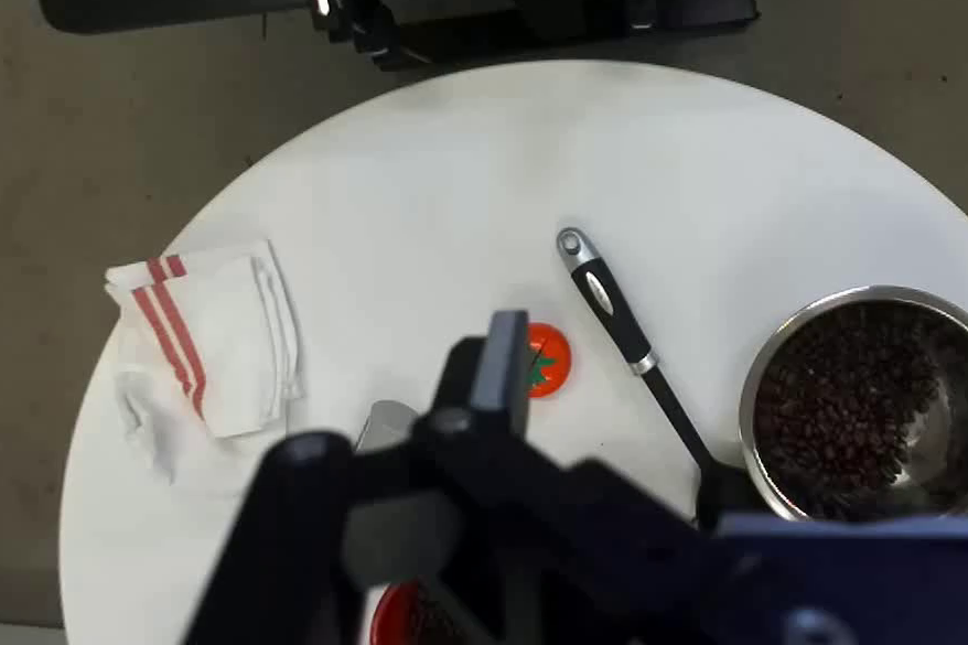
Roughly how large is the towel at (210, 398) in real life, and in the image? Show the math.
Real size ≈ 20.0 cm
Edge pixels: (187, 252), (226, 493)
Size in pixels = √((226 - 187)² + (493 - 252)²) = 244 px
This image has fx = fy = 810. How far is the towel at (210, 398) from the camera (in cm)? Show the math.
Depth = focal length · real size / size in pixels = 810 · 20.0 / 244 = 66.4 cm
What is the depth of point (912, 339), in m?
0.572
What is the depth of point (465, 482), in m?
0.104
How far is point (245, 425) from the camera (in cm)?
64.7
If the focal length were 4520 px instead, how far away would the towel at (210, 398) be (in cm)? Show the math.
Depth = focal length · real size / size in pixels = 4520 · 20.0 / 244 = 370.5 cm
